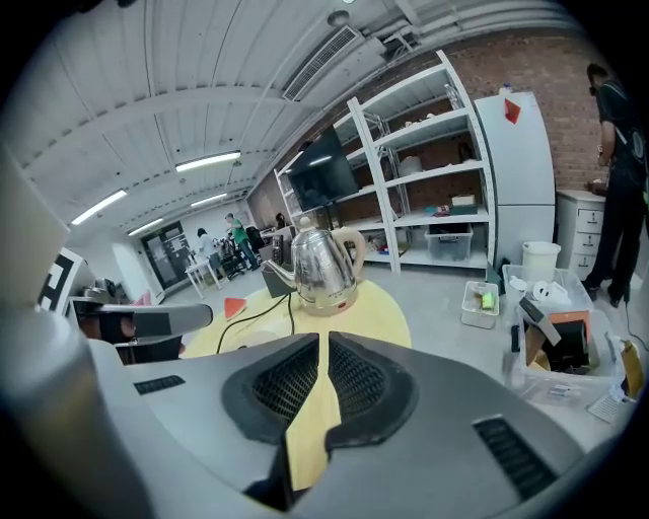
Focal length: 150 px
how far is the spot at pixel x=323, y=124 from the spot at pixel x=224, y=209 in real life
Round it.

distance from the spot at pixel x=224, y=209 to the spot at pixel x=323, y=124 is roughly 17 feet

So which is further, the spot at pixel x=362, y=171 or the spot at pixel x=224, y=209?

Measured from the camera, the farther of the spot at pixel x=362, y=171 and the spot at pixel x=224, y=209 is the spot at pixel x=224, y=209.

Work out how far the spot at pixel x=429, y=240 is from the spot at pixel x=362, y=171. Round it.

The distance separating the spot at pixel x=429, y=240 and the spot at pixel x=362, y=171 is roughly 5 feet.

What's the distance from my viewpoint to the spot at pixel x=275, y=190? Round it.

The depth at the spot at pixel x=275, y=190 is 14 feet.

